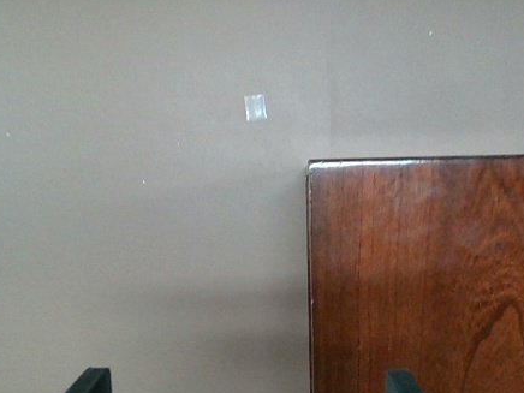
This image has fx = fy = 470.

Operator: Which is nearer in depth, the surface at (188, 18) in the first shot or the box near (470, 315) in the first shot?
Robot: The box near (470, 315) in the first shot.
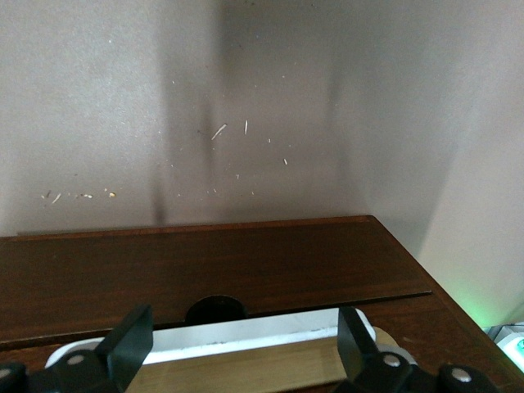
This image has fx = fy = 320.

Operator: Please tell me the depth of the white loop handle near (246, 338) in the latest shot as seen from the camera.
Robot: Approx. 155 millimetres.
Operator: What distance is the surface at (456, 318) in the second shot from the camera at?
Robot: Approx. 211 millimetres.
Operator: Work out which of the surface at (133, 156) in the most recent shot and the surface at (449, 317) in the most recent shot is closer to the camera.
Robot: The surface at (449, 317) in the most recent shot.
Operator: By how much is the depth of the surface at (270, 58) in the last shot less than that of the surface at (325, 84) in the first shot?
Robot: 329 millimetres.
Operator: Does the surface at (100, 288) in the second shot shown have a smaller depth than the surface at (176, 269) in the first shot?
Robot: Yes.
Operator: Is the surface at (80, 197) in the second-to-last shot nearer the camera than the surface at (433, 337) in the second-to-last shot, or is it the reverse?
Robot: The surface at (433, 337) in the second-to-last shot.
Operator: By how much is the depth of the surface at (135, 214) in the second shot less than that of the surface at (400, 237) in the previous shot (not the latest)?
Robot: 84 millimetres.
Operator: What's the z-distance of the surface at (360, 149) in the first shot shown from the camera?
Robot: Approx. 568 millimetres.
